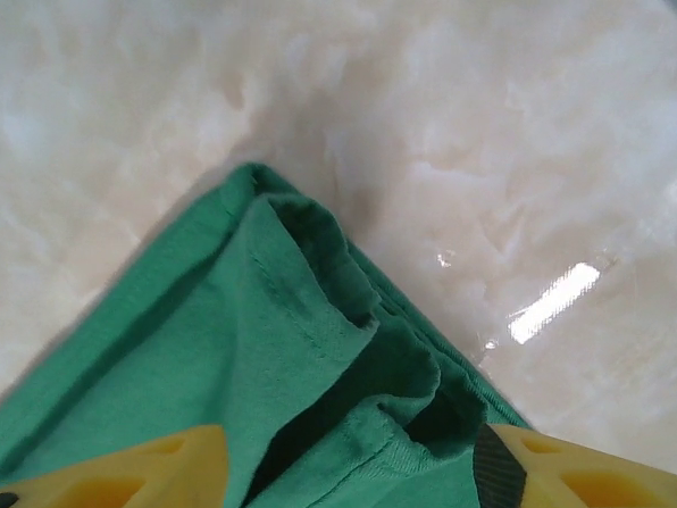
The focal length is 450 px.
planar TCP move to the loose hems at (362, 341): right by 0.003 m; up by 0.001 m
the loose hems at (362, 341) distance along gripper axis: 0.037 m
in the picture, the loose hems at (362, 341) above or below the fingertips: above
